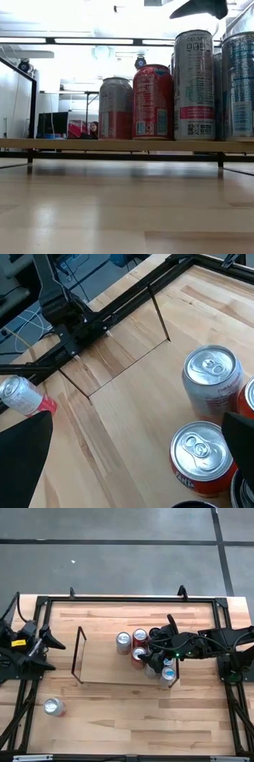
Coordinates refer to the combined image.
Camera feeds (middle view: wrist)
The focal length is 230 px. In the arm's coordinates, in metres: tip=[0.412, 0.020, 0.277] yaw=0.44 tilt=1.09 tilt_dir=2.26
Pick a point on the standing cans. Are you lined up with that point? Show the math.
Standing cans: pixel (212, 377)
Going straight down, the gripper lands at: (194, 481)
Offset right in the image ≈ 0.038 m
Offset up in the image ≈ 0.100 m
Image right, in the arm's axes = (cos(yaw), sin(yaw)) = (cos(0.44), sin(0.44)) = (0.905, 0.426)
Image up, in the arm's axes = (-sin(yaw), cos(yaw)) = (-0.426, 0.905)
Move = offset right × image right + offset up × image up = 0.038 × (0.905, 0.426) + 0.100 × (-0.426, 0.905) = (-0.008, 0.107) m
Target = tip + move = (0.412, 0.020) + (-0.008, 0.107) = (0.404, 0.127) m
Distance to move = √((-0.008)² + 0.107²) = 0.107 m
Lined up (within 0.02 m)? 0.107 ≥ 0.02, so no
